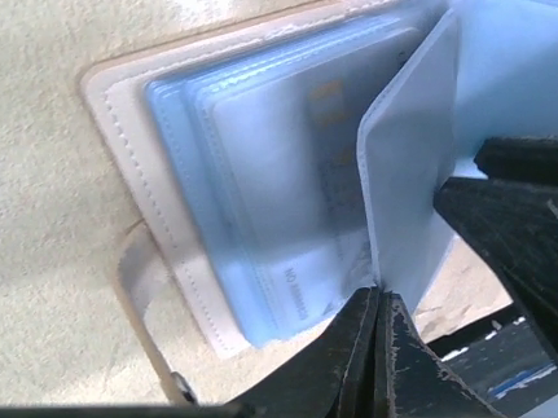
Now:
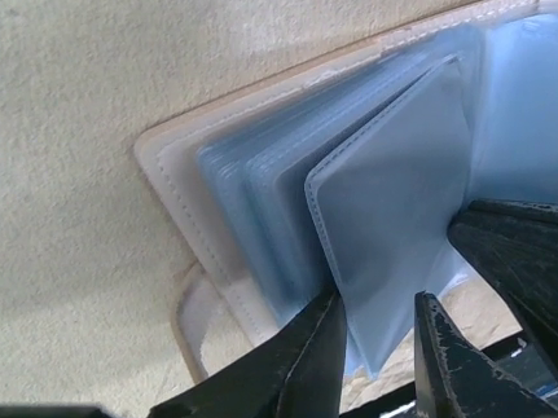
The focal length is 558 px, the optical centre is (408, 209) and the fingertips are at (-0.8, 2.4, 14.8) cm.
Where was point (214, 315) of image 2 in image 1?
[156, 282]
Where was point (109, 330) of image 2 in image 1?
[45, 305]
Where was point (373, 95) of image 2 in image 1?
[331, 48]
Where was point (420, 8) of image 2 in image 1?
out of view
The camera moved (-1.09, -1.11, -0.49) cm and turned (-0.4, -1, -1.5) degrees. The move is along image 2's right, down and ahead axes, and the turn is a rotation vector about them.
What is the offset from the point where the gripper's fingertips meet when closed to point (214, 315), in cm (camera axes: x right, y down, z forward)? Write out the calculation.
In image 1: (156, 282)
Lens distortion: small
Corrected for the turn = (156, 282) rotated by (0.4, 1, 1.5) degrees = (166, 271)
Disparity in x = 166 - 214 = -48 px
Pixels from centre = 166 - 408 = -242 px
Depth = (focal length * move right - pixels from centre * move ahead) / disparity = (558 * (-1.09) - (-242) * (-0.49)) / (-48) = (-608.22 - 118.58) / (-48) = -726.8 / (-48) = 15.1 cm
Right of the camera = (x - centre x) * depth / focal length = (214 - 408) * 15.1 / 558 = -5.2 cm
Down from the camera = (y - centre y) * depth / focal length = (315 - 209) * 15.1 / 558 = 2.9 cm
From the fingertips = (right, down, depth) - fingertips = (-5.2, 2.9, 15.1) - (-0.8, 2.4, 14.8) = (-4.4, 0.5, 0.3) cm
Would closing now pinch that exact spot? maybe
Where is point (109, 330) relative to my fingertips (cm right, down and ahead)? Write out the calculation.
In image 1: (45, 305)
Lens distortion: small
Corrected for the turn = (45, 305) rotated by (0.4, 1, 1.5) degrees = (57, 291)
Disparity in x = 57 - 109 = -52 px
Pixels from centre = 57 - 408 = -351 px
Depth = (focal length * move right - pixels from centre * move ahead) / disparity = (558 * (-1.09) - (-351) * (-0.49)) / (-52) = (-608.22 - 171.99) / (-52) = -780.21 / (-52) = 15.0 cm
Right of the camera = (x - centre x) * depth / focal length = (109 - 408) * 15.0 / 558 = -8.0 cm
Down from the camera = (y - centre y) * depth / focal length = (330 - 209) * 15.0 / 558 = 3.3 cm
From the fingertips = (right, down, depth) - fingertips = (-8.0, 3.3, 15.0) - (-0.8, 2.4, 14.8) = (-7.2, 0.9, 0.2) cm
Would closing now pinch that exact spot? no
